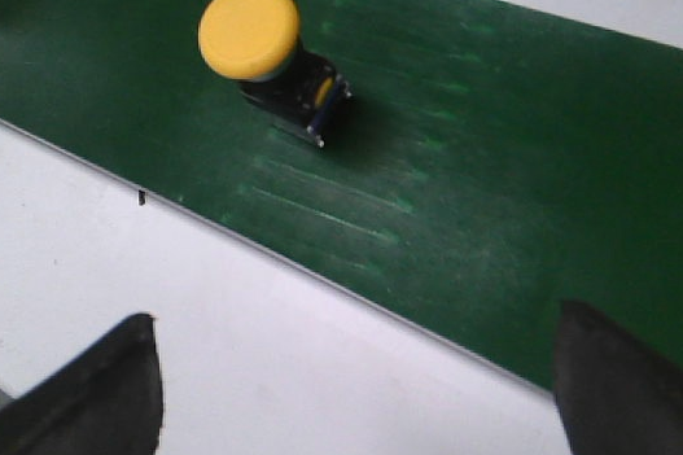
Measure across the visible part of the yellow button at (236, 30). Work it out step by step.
Actual size: about 3.7 cm
Endpoints: (198, 30), (298, 30)
Apparent size = 298 - 198 = 100 px
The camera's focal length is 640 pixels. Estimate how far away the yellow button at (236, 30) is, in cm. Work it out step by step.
Distance = focal length * actual size / apparent size = 640 * 3.7 / 100 = 23.7 cm
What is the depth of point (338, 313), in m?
0.337
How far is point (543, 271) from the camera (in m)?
0.252
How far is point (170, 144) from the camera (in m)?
0.312
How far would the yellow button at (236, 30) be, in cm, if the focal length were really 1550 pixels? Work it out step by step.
Distance = focal length * actual size / apparent size = 1550 * 3.7 / 100 = 57.4 cm
